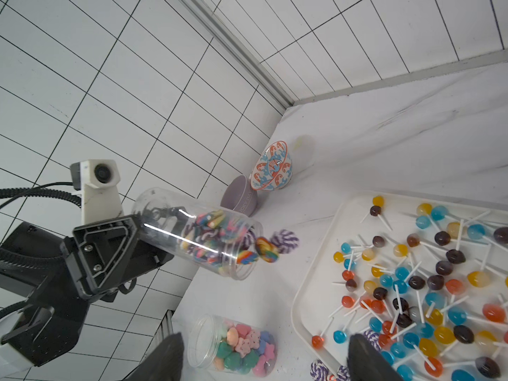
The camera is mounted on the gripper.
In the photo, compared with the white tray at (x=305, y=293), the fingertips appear lower.
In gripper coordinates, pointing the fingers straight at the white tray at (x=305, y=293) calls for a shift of 6.2 centimetres to the right and 18.6 centimetres down.
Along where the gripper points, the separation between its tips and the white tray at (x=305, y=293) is 21.8 centimetres.
